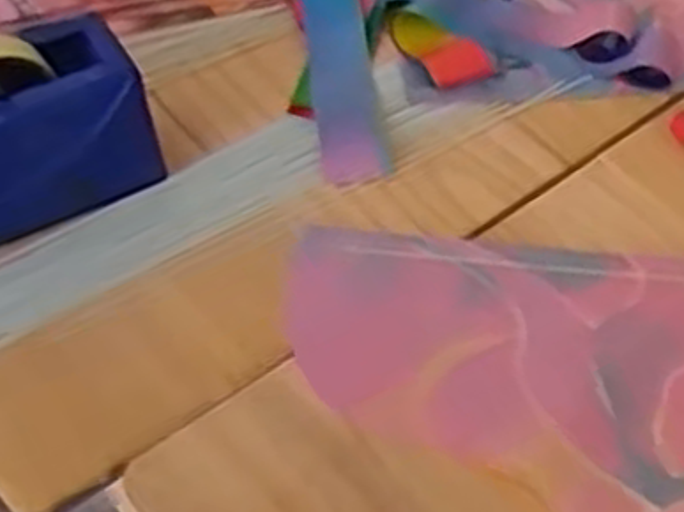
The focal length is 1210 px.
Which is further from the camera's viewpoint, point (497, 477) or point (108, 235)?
point (108, 235)

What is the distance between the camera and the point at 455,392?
0.708m

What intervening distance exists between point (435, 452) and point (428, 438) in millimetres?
10

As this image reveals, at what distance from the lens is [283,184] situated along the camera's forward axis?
80.5cm

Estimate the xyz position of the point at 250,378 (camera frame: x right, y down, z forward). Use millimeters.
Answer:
(-53, 72, 719)

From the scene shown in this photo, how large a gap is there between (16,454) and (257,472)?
0.423ft

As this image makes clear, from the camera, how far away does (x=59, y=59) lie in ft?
2.455

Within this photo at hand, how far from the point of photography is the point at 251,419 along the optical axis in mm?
702

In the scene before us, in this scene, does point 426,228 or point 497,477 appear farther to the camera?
point 426,228

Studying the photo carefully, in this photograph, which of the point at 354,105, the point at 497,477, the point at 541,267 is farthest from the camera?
the point at 354,105

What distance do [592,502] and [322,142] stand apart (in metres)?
0.312

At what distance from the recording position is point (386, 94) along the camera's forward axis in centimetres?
85.9

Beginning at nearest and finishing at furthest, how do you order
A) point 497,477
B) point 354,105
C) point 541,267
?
point 497,477
point 541,267
point 354,105

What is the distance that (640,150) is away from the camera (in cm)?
82.3

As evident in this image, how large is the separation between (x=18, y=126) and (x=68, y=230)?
8.6 cm

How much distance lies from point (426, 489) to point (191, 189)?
262mm

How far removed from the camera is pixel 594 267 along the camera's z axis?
2.485 ft

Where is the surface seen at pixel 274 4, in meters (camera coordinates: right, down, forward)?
(-0.047, -0.183, 0.908)

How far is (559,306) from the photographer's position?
74.1cm

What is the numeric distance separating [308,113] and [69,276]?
0.195 meters

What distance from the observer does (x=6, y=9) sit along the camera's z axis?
882 millimetres

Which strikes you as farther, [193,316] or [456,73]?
[456,73]

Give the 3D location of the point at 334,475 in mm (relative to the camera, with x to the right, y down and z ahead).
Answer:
(-4, 124, 679)
